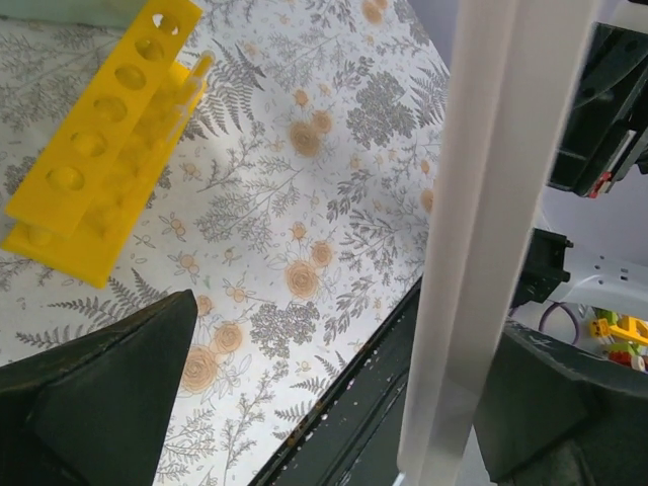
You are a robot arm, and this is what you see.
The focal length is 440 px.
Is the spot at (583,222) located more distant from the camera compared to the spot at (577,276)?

yes

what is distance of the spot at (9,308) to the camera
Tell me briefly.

It's 32.1 cm away.

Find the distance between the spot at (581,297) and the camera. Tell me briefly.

Approximately 49.9 cm.

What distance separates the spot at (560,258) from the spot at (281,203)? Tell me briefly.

Roughly 32.8 cm.

